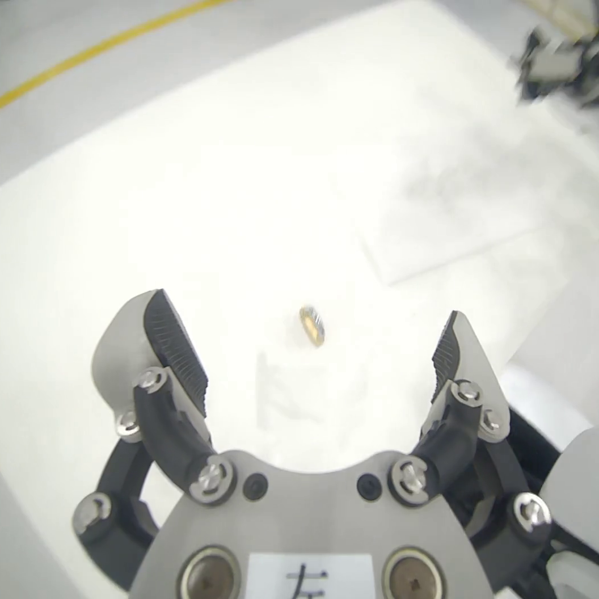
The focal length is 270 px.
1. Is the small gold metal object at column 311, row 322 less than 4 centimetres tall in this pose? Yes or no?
Yes.
